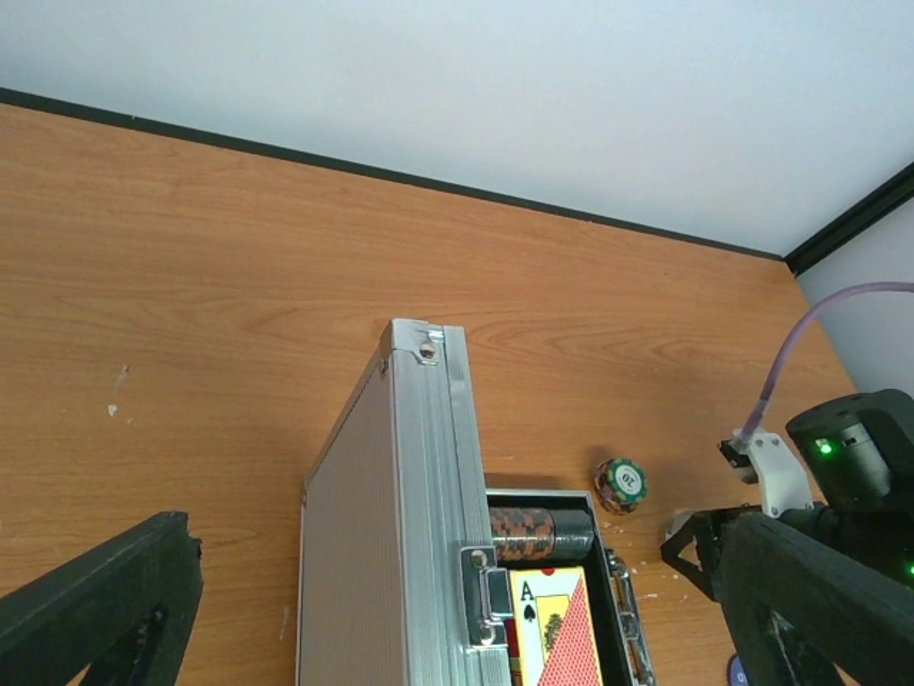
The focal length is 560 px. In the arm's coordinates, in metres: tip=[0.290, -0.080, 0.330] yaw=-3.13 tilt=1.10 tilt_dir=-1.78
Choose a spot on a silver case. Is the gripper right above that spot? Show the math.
Silver case: at (386, 543)
Spot straight below the gripper: (252, 683)
Gap right in the picture ≈ 0.015 m
Gap up in the picture ≈ 0.028 m
Picture right, in the arm's axes = (cos(yaw), sin(yaw)) = (cos(-3.13), sin(-3.13)) = (-1.000, -0.012)
Picture up, in the arm's axes = (-sin(yaw), cos(yaw)) = (0.012, -1.000)
Move = gap right * picture right + gap up * picture up = 0.015 * (-1.000, -0.012) + 0.028 * (0.012, -1.000) = (-0.015, -0.028) m
Goal = tip + move = (0.290, -0.080) + (-0.015, -0.028) = (0.275, -0.108) m
Distance to move = sqrt((-0.015)^2 + (-0.028)^2) = 0.032 m
Lined up (within 0.02 m)? 0.032 >= 0.02, so no
